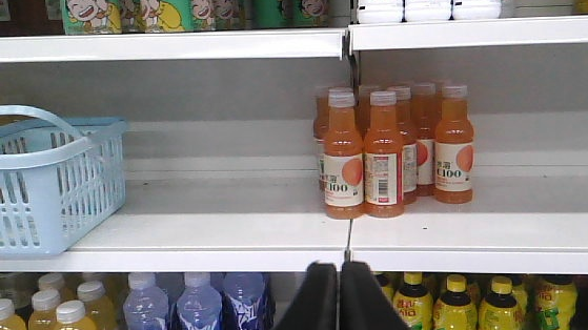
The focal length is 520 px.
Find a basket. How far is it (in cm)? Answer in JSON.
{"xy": [61, 166], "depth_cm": 70.6}
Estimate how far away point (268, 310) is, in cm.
100.3
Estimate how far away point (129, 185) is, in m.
1.032
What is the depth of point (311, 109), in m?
1.017
